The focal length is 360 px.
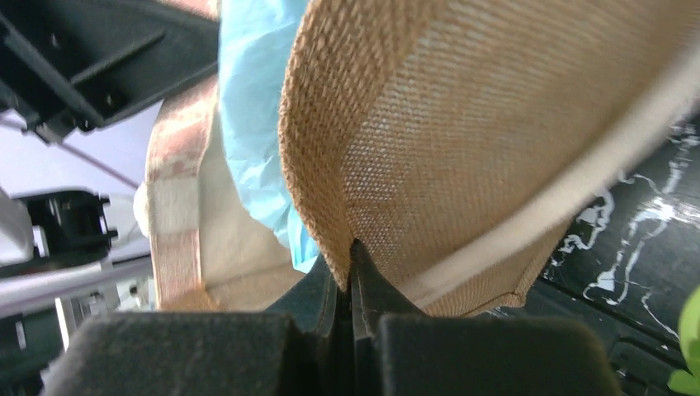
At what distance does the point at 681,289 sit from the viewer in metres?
0.287

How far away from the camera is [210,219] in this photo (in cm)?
24.6

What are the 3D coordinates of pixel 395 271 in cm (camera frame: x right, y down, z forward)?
(2.2, 3.3, 17.1)

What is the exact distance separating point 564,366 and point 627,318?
382 millimetres

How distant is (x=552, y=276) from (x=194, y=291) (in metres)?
0.337

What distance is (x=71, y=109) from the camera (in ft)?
0.552

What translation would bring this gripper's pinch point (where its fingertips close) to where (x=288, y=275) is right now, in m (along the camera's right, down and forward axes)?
(-0.044, 0.036, 0.117)

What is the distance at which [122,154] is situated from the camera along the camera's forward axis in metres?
0.743

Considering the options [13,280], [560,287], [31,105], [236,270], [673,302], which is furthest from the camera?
[13,280]

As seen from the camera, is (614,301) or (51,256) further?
(51,256)

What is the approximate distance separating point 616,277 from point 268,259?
308 millimetres

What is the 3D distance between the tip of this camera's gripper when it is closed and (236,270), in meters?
0.139

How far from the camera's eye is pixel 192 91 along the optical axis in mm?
182

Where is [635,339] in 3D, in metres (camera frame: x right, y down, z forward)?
(0.256, 0.124, 0.319)

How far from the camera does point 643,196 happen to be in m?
0.295

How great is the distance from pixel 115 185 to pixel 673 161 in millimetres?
891

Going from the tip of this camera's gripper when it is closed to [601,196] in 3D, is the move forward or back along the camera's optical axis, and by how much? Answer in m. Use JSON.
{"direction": "forward", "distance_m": 0.170}

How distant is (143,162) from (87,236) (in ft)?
1.219

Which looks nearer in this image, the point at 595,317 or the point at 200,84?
the point at 200,84

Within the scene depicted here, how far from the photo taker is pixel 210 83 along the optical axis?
18.0cm

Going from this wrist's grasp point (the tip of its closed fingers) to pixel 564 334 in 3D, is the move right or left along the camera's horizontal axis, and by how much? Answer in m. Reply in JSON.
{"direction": "right", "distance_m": 0.022}

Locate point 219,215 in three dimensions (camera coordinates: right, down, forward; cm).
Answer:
(-9.1, 1.0, 24.7)

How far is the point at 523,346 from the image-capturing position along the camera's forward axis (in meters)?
0.032

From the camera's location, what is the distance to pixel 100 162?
72.3 centimetres

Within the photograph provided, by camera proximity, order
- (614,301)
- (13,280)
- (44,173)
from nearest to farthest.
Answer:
1. (614,301)
2. (13,280)
3. (44,173)

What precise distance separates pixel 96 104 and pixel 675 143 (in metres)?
0.387

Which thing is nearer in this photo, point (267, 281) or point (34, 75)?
point (34, 75)
